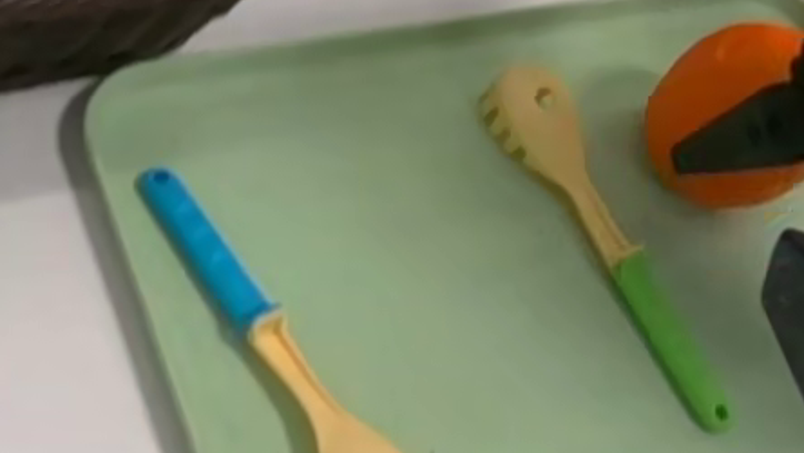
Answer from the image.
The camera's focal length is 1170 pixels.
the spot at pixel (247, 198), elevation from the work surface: 0.0 inches
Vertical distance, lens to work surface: 14.9 inches
